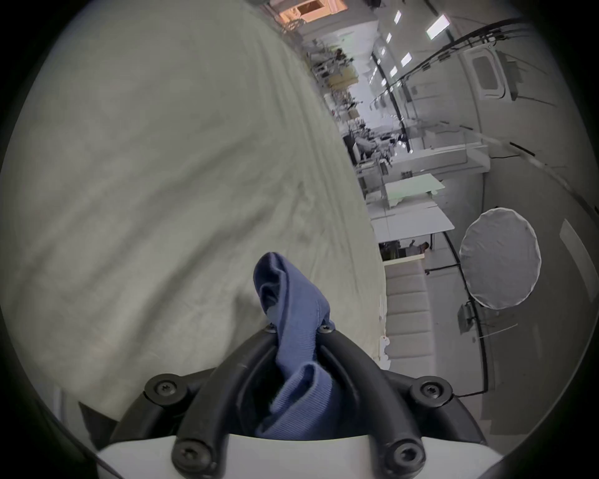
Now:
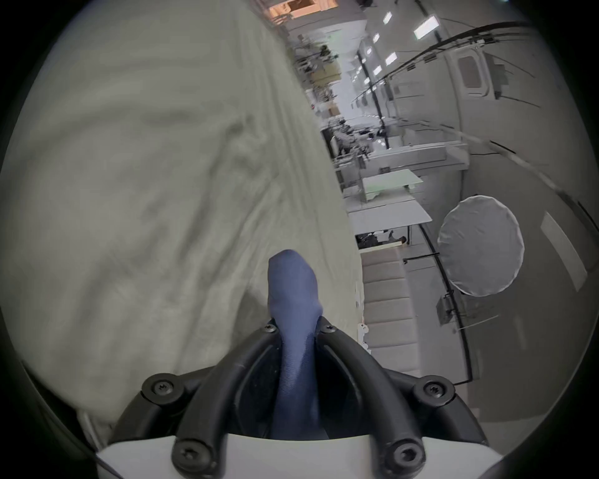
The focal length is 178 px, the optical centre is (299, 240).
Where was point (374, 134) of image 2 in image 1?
[395, 139]
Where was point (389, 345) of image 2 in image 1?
[408, 357]
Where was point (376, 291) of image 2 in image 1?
[398, 304]
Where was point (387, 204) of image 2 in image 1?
[410, 210]
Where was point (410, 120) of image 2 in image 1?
[429, 121]
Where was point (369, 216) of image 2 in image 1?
[392, 223]
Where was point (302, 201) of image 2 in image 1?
[340, 247]
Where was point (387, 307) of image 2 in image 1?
[407, 320]
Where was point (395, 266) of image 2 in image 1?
[417, 279]
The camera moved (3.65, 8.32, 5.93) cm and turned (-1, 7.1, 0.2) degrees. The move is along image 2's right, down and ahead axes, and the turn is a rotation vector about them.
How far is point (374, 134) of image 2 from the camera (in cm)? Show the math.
Match in image 1: (395, 139)
Lens distortion: too large to triangulate
Depth: about 324.8 cm
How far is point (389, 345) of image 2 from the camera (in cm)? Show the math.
Match in image 1: (408, 357)
Lens distortion: too large to triangulate
Depth: about 83.3 cm
